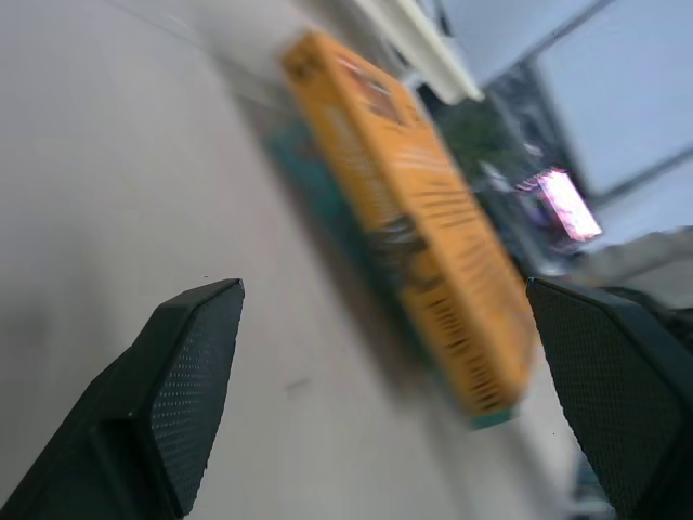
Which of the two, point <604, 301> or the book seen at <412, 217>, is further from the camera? book seen at <412, 217>
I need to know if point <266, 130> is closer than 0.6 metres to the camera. yep
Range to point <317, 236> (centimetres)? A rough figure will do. 25
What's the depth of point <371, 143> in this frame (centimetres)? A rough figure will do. 23
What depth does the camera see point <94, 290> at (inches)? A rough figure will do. 5
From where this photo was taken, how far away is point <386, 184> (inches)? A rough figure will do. 9
